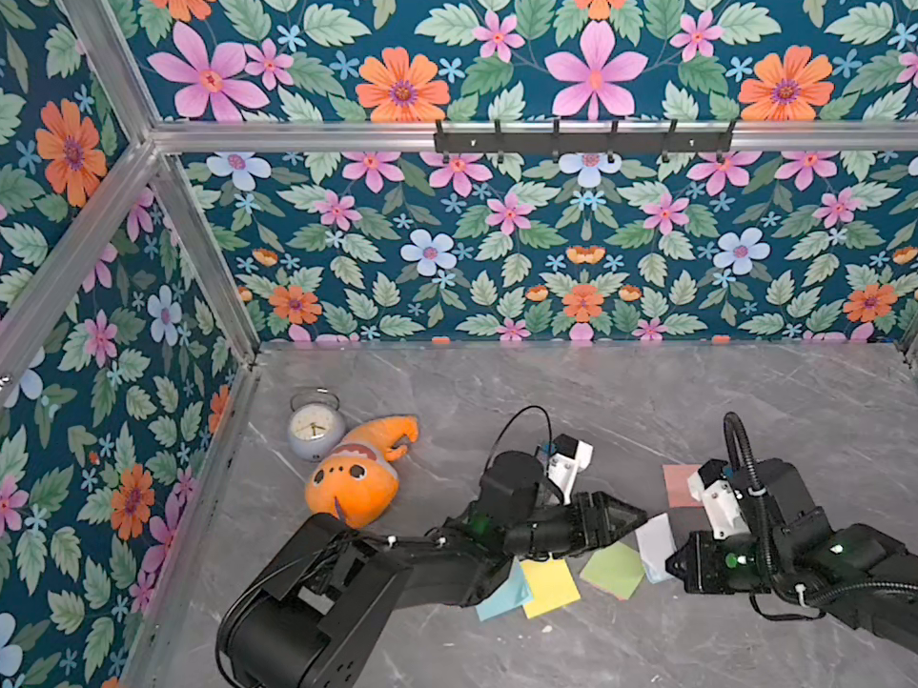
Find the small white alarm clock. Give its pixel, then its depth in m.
(317, 427), 1.064 m
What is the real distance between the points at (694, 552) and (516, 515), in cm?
19.5
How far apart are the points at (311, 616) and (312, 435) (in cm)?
57.8
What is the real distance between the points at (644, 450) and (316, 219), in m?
0.618
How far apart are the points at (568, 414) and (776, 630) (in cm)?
44.5
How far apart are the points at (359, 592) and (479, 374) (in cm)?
70.3
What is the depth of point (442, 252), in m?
1.120
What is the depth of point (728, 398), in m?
1.156
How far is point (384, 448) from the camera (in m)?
1.048
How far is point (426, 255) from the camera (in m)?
1.128
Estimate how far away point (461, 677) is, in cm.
87.2
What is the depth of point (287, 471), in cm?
106.6
